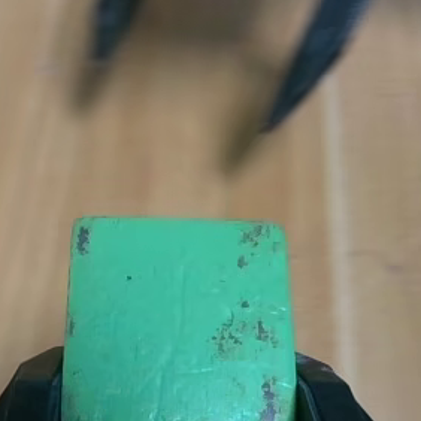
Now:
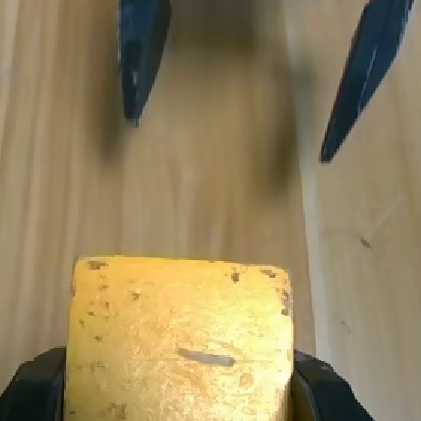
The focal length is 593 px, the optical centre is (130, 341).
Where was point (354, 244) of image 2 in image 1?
[381, 266]
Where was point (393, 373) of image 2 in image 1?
[418, 400]
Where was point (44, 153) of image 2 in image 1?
[71, 149]
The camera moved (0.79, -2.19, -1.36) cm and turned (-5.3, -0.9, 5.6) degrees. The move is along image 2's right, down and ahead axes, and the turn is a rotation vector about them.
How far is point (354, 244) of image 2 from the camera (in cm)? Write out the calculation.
Same point in image 1: (381, 266)
Lens distortion: small
Corrected for the turn = (381, 266) rotated by (5.3, 0.9, -5.6) degrees = (385, 183)
Disparity in y = 183 - 244 = -61 px
Pixels from centre = 183 - 341 = -158 px
Depth = (focal length * move down - pixels from centre * move ahead) / disparity = (593 * (-2.19) - (-158) * (-1.36)) / (-61) = (-1298.67 - 214.88) / (-61) = -1513.55 / (-61) = 24.8 cm
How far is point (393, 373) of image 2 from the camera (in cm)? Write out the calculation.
Same point in image 1: (418, 400)
Lens distortion: small
Corrected for the turn = (418, 400) rotated by (5.3, 0.9, -5.6) degrees = (431, 316)
Disparity in y = 316 - 373 = -57 px
Pixels from centre = 316 - 341 = -25 px
Depth = (focal length * move down - pixels from centre * move ahead) / disparity = (593 * (-2.19) - (-25) * (-1.36)) / (-57) = (-1298.67 - 34) / (-57) = -1332.67 / (-57) = 23.4 cm
